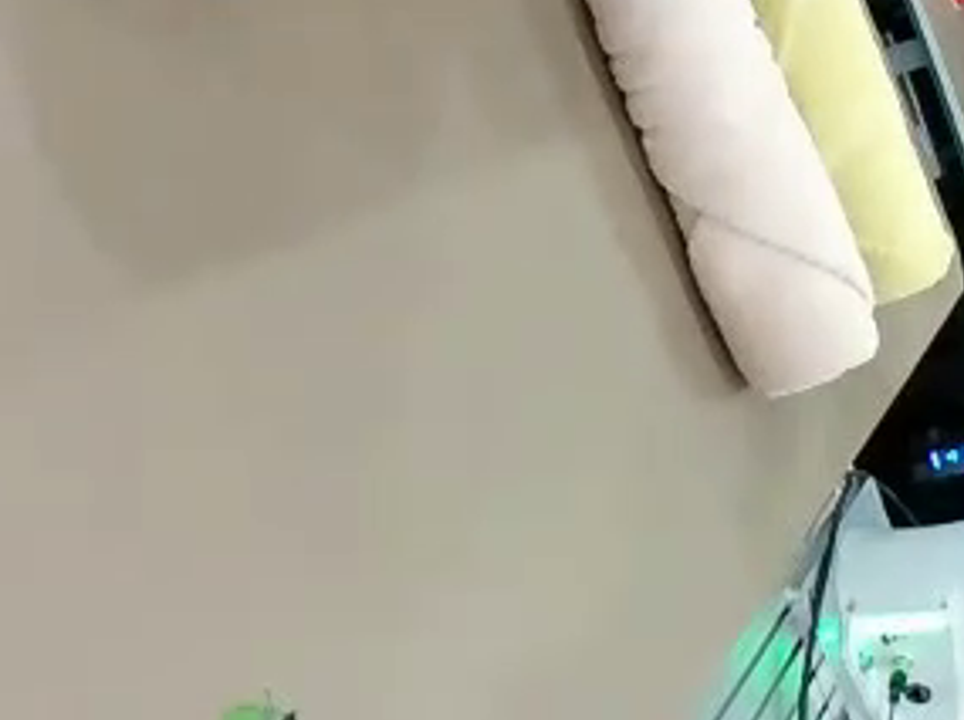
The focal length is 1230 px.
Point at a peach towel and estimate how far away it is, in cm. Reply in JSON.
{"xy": [732, 167], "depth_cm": 54.8}
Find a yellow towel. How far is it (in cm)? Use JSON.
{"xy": [850, 99], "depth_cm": 68.7}
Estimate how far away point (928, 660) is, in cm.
95.5
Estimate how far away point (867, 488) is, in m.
1.091
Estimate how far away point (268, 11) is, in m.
0.367
